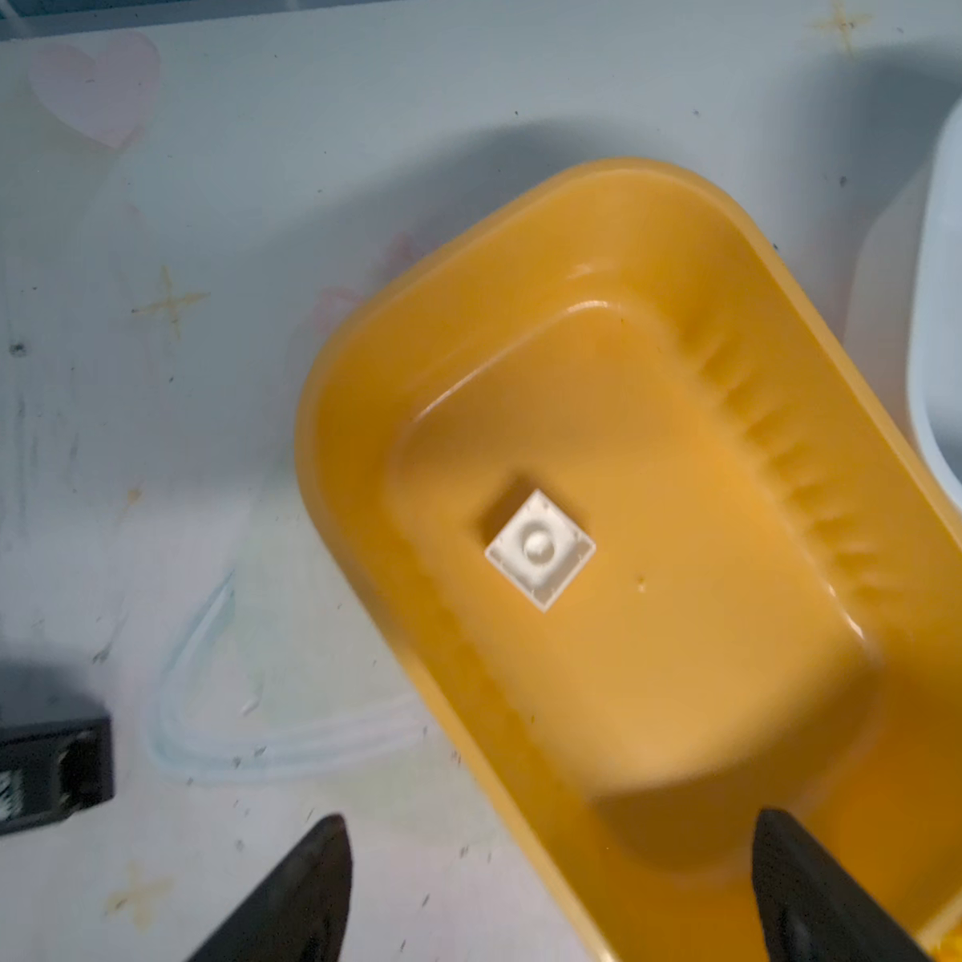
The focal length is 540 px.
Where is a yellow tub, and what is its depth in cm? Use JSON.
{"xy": [786, 649], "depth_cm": 23.0}
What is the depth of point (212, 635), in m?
0.21
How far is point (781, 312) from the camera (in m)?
0.18
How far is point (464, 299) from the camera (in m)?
0.19
